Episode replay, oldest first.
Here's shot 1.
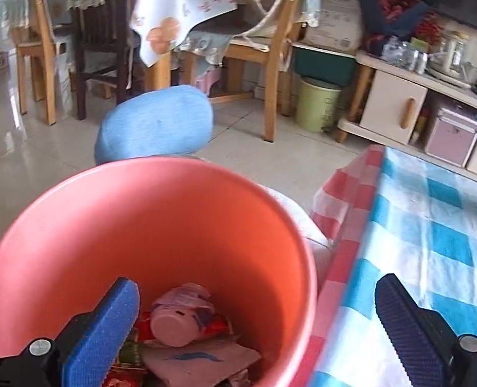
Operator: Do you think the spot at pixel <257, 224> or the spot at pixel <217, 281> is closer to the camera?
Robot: Of the spot at pixel <217, 281> and the spot at pixel <257, 224>, the one nearer the lens is the spot at pixel <257, 224>.
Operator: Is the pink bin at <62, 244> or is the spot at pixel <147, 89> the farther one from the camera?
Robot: When the pink bin at <62, 244> and the spot at pixel <147, 89> are compared by camera distance, the farther is the spot at pixel <147, 89>.
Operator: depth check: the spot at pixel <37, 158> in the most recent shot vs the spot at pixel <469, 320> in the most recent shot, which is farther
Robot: When the spot at pixel <37, 158> in the most recent shot and the spot at pixel <469, 320> in the most recent shot are compared by camera distance, the farther is the spot at pixel <37, 158> in the most recent shot.
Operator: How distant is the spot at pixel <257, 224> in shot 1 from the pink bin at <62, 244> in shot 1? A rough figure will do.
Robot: The direct distance between the pink bin at <62, 244> in shot 1 and the spot at pixel <257, 224> in shot 1 works out to 16 cm.
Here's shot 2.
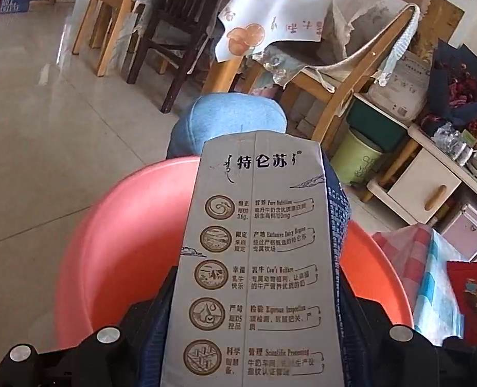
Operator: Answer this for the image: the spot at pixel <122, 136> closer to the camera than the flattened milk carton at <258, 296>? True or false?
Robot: False.
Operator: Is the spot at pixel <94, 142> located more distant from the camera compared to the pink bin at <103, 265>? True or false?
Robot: True.
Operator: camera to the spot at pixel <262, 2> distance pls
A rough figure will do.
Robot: From the lens, the spot at pixel <262, 2> is about 100 cm away.
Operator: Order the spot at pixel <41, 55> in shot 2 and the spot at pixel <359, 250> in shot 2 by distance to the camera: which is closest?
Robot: Of the spot at pixel <41, 55> in shot 2 and the spot at pixel <359, 250> in shot 2, the camera is closer to the spot at pixel <359, 250> in shot 2.
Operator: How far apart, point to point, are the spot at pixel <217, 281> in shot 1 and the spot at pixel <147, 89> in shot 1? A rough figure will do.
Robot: The straight-line distance between the spot at pixel <217, 281> in shot 1 and the spot at pixel <147, 89> in shot 1 is 112 cm.
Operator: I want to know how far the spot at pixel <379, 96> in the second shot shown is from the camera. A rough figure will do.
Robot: The camera is separated from the spot at pixel <379, 96> in the second shot shown by 140 cm.
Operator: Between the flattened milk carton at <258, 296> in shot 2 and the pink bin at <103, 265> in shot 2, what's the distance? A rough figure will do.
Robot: The straight-line distance between the flattened milk carton at <258, 296> in shot 2 and the pink bin at <103, 265> in shot 2 is 11 cm.
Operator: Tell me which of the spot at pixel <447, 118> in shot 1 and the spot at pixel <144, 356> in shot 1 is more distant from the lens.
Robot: Between the spot at pixel <447, 118> in shot 1 and the spot at pixel <144, 356> in shot 1, the one lying at greater depth is the spot at pixel <447, 118> in shot 1.
